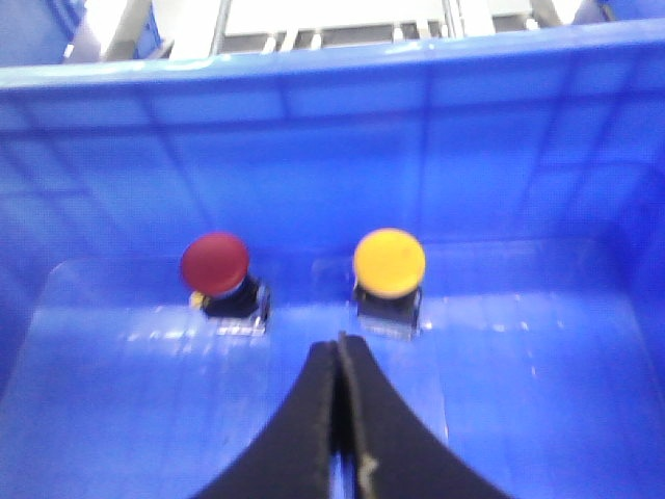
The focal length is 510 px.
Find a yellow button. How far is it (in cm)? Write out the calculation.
Position in the image: (389, 259)
Edge pixels: (353, 263), (425, 263)
Span in pixels = 425 - 353 = 72 px
Actual span ~ 3.7 cm
Distance = focal length * actual span / span in pixels = 510 * 3.7 / 72 = 26.2 cm
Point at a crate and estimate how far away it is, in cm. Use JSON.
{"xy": [511, 148], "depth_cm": 27.0}
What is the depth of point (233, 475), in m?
0.07
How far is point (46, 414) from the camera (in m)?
0.31
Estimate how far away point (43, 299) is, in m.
0.35
